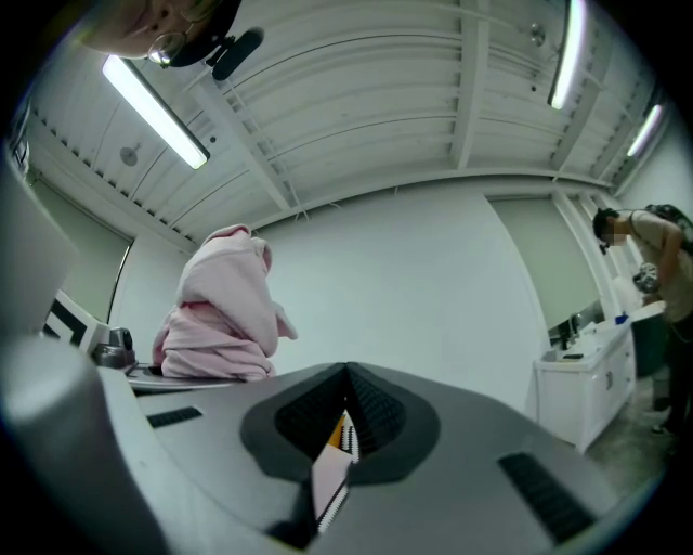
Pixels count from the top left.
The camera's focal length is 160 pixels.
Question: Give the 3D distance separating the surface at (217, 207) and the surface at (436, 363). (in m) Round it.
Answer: 2.52 m.

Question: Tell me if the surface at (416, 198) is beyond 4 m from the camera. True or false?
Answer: False.

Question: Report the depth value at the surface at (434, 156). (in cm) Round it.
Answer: 132 cm.

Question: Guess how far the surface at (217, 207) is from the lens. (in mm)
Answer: 1466 mm.

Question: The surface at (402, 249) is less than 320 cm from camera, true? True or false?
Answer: True.

